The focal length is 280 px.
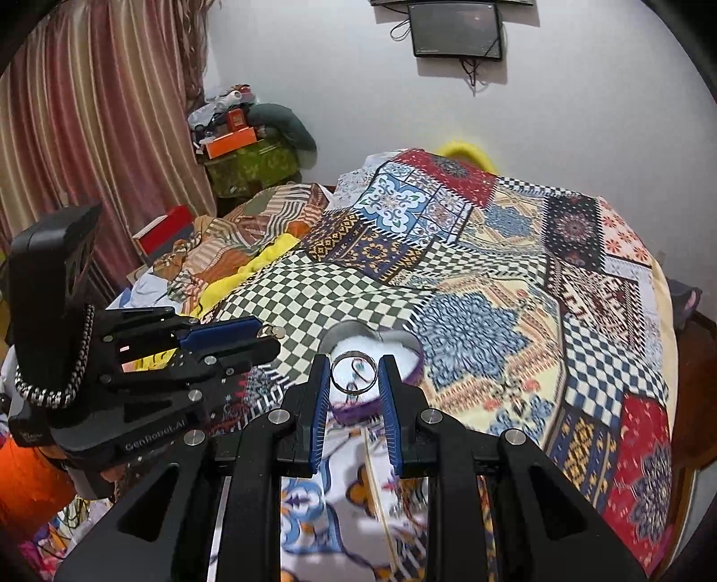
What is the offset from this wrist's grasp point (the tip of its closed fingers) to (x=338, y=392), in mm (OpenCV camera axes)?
(-11, 47, 101)

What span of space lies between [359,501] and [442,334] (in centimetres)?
18.2

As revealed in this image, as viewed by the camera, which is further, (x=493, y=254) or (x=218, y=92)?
(x=218, y=92)

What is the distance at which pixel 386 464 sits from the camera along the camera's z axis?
17.0cm

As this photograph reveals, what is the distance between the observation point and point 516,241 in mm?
451

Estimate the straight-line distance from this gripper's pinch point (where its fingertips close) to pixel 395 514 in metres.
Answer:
0.115

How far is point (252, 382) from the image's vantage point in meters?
0.277

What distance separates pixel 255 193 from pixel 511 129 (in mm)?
1222

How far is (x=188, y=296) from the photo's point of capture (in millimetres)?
674

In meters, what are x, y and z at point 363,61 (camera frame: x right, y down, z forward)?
(0.071, -1.182, 1.022)

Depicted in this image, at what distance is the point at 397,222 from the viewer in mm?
497

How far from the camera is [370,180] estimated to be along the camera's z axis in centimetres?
55.2

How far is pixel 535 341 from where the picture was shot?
0.223m

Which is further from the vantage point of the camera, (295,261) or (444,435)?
(295,261)

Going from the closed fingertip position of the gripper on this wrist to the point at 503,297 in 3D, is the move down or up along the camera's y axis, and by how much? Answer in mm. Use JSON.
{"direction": "up", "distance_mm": 35}

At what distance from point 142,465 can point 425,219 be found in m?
0.522

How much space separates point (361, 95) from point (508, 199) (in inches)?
42.03

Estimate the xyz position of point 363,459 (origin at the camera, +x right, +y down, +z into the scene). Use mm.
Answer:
(10, 119, 177)

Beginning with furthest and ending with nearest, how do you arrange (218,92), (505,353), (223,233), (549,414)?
(218,92) → (223,233) → (505,353) → (549,414)

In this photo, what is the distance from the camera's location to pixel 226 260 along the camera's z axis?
2.515ft

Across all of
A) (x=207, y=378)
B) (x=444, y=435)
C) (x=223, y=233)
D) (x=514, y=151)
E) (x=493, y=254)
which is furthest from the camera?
(x=514, y=151)

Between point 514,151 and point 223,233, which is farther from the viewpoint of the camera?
point 514,151

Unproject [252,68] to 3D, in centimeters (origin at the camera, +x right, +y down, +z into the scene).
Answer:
(-64.3, -151.7, 129.0)

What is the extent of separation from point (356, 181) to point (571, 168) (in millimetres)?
1073

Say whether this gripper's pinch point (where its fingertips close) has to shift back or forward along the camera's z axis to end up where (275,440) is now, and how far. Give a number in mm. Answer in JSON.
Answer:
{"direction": "back", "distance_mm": 60}

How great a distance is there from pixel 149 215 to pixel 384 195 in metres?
1.590

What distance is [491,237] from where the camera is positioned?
1.567ft
